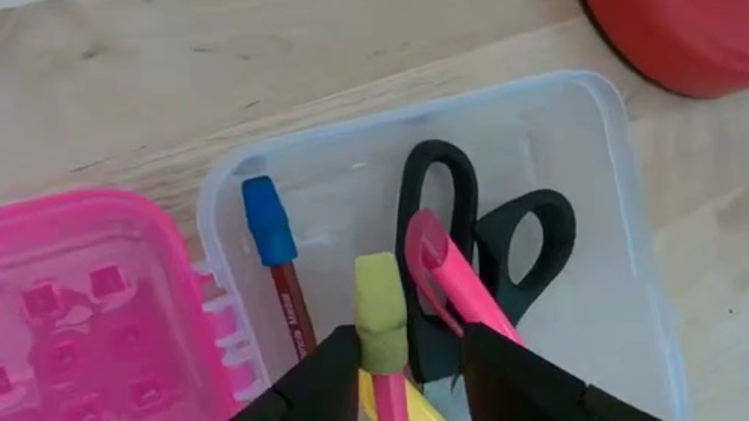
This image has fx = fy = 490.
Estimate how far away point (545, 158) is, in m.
0.195
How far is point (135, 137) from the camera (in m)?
0.147
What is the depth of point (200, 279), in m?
0.150
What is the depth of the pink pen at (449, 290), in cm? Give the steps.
Physical size ≈ 1.8 cm
Edges: (428, 306), (475, 273)
Size in the image = sqrt((475 - 428)^2 + (306 - 273)^2) = 57 px
Depth = focal length * physical size / size in the image = 490 * 1.8 / 57 = 15.5 cm
